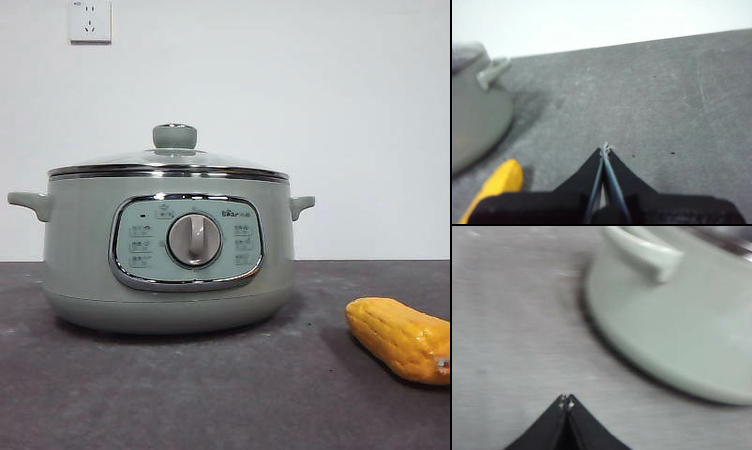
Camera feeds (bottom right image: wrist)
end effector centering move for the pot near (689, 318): 9 cm right, then 0 cm up
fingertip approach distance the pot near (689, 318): 11 cm
